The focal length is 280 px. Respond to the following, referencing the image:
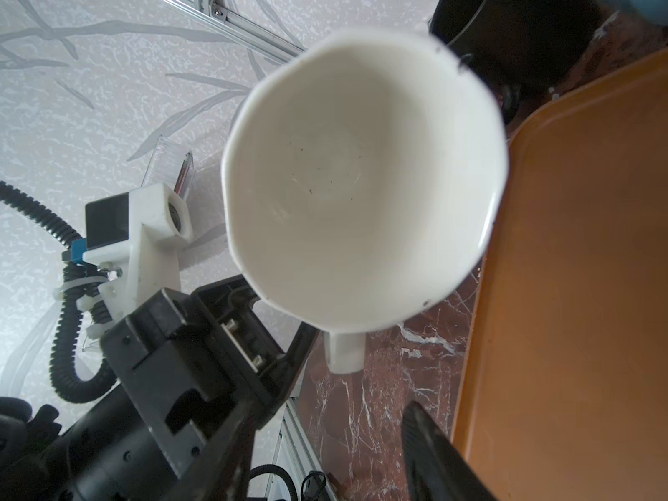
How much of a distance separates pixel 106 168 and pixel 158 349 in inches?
24.00

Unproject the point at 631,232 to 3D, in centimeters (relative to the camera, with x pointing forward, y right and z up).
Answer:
(17.3, 17.5, 1.0)

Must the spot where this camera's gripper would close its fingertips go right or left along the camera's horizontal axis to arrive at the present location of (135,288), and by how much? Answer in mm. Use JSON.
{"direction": "left", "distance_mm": 98}

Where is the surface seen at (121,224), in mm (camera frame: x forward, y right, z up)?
(148, -115, 13)

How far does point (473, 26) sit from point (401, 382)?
317 mm

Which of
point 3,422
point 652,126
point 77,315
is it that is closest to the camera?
point 3,422

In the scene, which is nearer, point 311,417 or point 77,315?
point 77,315

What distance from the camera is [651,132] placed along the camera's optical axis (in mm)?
178

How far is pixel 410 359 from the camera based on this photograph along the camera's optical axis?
31.9 centimetres

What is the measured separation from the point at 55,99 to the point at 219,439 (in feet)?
2.399

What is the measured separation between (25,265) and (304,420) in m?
0.579

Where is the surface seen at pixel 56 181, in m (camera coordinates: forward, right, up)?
(0.510, -0.521, 0.122)

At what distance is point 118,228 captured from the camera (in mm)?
148

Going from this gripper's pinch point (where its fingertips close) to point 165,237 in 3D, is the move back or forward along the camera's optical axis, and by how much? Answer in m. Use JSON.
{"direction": "forward", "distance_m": 0.065}

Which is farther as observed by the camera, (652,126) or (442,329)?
(442,329)

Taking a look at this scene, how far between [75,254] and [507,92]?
34.2 cm

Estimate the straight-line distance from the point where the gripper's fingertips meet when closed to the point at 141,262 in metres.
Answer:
0.120

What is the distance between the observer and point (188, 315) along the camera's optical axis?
115mm

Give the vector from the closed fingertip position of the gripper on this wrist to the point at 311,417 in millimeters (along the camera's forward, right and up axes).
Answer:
(425, -38, -238)

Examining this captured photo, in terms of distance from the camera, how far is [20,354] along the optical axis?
48.4 centimetres

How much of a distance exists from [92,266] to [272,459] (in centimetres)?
66.1

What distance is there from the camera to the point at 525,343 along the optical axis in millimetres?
210

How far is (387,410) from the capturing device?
1.088ft

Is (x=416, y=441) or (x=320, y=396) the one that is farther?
(x=320, y=396)

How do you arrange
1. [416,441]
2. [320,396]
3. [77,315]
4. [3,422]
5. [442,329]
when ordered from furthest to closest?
[320,396] → [442,329] → [77,315] → [3,422] → [416,441]

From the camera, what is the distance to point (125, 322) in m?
0.105

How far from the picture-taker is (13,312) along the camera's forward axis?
1.581 ft
